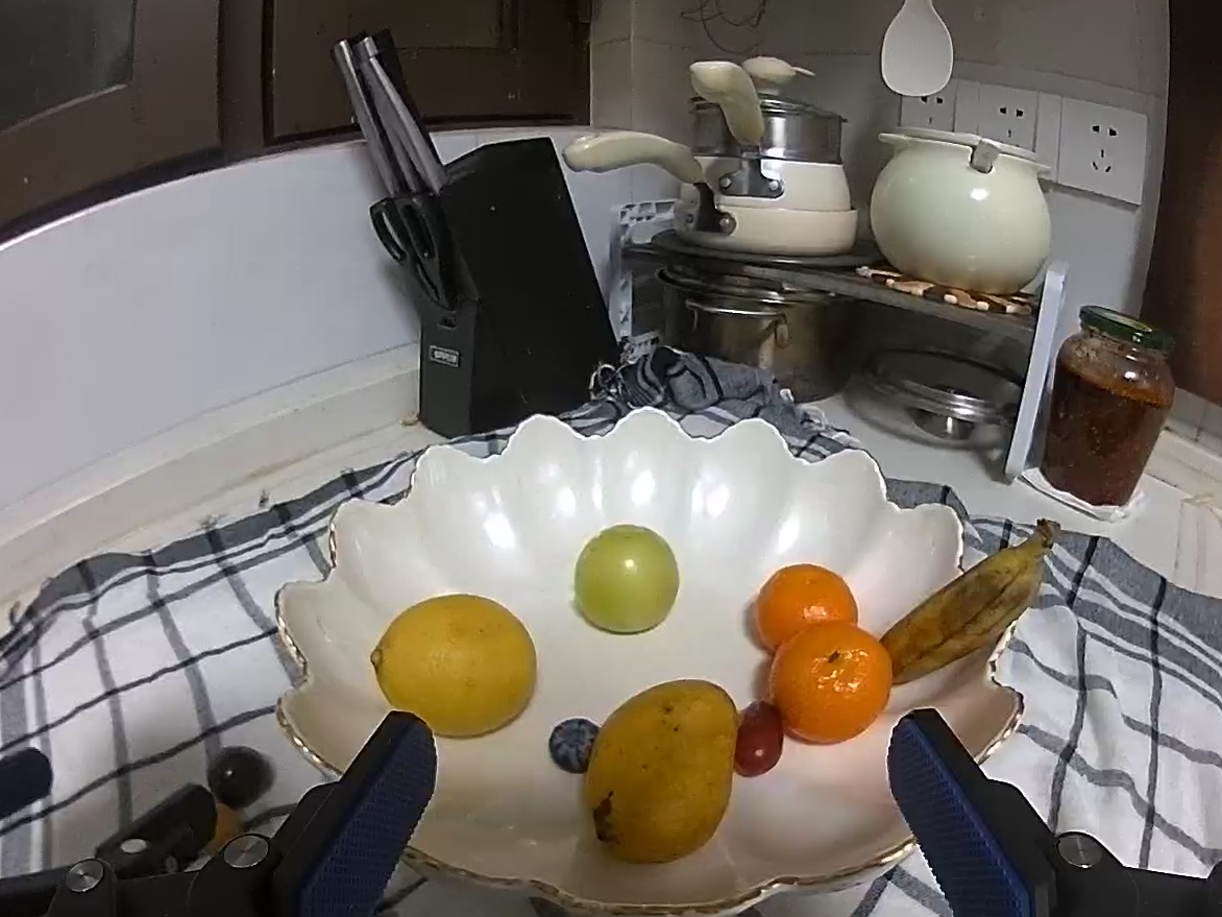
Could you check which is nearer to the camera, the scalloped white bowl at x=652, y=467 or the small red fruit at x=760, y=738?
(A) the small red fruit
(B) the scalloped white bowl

(A)

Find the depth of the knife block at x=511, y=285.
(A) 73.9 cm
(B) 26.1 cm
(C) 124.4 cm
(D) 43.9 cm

(D)

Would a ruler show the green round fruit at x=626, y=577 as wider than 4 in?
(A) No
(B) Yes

(A)

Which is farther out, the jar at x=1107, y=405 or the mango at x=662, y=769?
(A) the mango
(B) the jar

(B)

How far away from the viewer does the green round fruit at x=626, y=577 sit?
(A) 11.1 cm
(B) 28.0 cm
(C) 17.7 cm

(B)

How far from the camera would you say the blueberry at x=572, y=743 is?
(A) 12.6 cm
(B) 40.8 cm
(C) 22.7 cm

(C)

